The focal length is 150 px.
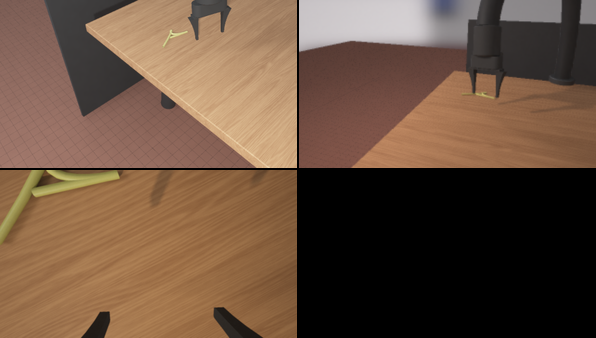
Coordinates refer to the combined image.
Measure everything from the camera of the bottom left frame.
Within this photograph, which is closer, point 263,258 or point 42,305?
point 42,305

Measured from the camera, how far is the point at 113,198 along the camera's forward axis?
4.63 inches

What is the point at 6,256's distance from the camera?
0.118m

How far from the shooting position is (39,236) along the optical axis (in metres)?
0.117

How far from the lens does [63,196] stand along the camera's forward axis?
0.112m

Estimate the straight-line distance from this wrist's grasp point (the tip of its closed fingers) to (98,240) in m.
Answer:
0.078

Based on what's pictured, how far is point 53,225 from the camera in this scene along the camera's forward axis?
0.117 meters

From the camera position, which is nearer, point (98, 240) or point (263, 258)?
point (98, 240)

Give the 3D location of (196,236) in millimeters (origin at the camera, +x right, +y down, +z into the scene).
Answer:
(45, -16, 138)

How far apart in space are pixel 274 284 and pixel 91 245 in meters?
0.204

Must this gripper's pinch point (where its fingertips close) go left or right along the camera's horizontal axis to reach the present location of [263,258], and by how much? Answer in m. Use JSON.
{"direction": "right", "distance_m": 0.114}

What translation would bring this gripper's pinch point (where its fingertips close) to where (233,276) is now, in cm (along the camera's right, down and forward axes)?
(8.2, -1.6, 6.0)

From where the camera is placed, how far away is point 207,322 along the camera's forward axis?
0.557 feet

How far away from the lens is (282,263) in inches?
6.40

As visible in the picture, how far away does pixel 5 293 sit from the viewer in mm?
126

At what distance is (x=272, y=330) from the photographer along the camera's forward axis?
0.625ft

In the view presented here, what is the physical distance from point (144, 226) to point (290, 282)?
0.607 feet

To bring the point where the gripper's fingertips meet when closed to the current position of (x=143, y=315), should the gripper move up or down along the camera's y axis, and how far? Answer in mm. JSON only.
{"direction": "down", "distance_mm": 25}

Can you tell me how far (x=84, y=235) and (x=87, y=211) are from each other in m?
0.019

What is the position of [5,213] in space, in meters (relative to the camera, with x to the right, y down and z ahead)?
(-0.107, -0.030, 0.109)

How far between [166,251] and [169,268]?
1.7 cm

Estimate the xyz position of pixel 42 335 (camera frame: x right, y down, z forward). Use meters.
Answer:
(-0.103, 0.079, 0.142)

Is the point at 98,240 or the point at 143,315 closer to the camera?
the point at 98,240

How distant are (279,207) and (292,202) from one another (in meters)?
0.014

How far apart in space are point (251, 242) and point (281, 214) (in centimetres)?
3.8
